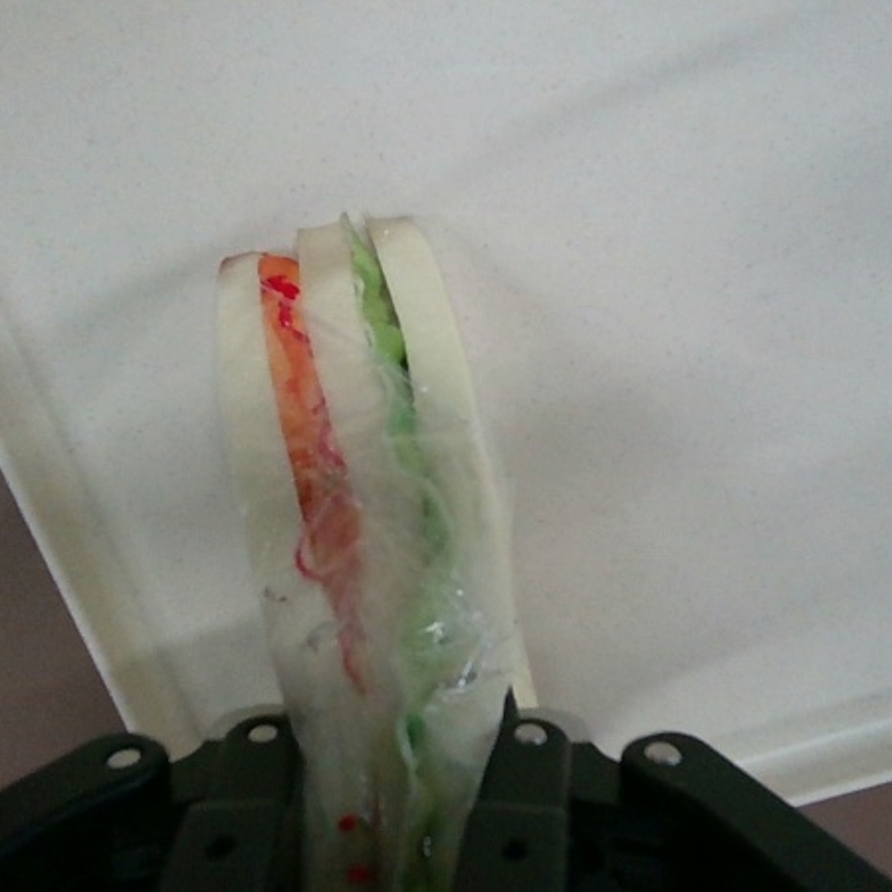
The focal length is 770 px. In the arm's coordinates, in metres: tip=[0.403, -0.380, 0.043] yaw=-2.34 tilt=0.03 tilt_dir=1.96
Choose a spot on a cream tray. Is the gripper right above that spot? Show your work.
Cream tray: at (764, 240)
Where the gripper would land: (414, 674)
Offset right in the picture: about 0.084 m
Offset up in the picture: about 0.091 m
Picture right, in the arm's axes = (cos(yaw), sin(yaw)) = (cos(-2.34), sin(-2.34)) = (-0.696, -0.718)
Picture up, in the arm's axes = (-sin(yaw), cos(yaw)) = (0.718, -0.696)
Move = offset right * picture right + offset up * picture up = 0.084 * (-0.696, -0.718) + 0.091 * (0.718, -0.696) = (0.007, -0.124) m
Goal = tip + move = (0.403, -0.380) + (0.007, -0.124) = (0.410, -0.504) m
Distance to move = sqrt(0.007^2 + (-0.124)^2) = 0.124 m
Lined up (within 0.02 m)? 0.124 >= 0.02, so no
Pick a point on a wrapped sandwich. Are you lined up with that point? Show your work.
Wrapped sandwich: at (351, 540)
Where the gripper would land: (414, 674)
Offset right in the picture: about -0.008 m
Offset up in the picture: about 0.040 m
Picture right, in the arm's axes = (cos(yaw), sin(yaw)) = (cos(-2.34), sin(-2.34)) = (-0.696, -0.718)
Picture up, in the arm's axes = (-sin(yaw), cos(yaw)) = (0.718, -0.696)
Move = offset right * picture right + offset up * picture up = -0.008 * (-0.696, -0.718) + 0.040 * (0.718, -0.696) = (0.034, -0.022) m
Goal = tip + move = (0.403, -0.380) + (0.034, -0.022) = (0.437, -0.402) m
Distance to move = sqrt(0.034^2 + (-0.022)^2) = 0.040 m
Lined up (within 0.02 m)? 0.040 >= 0.02, so no
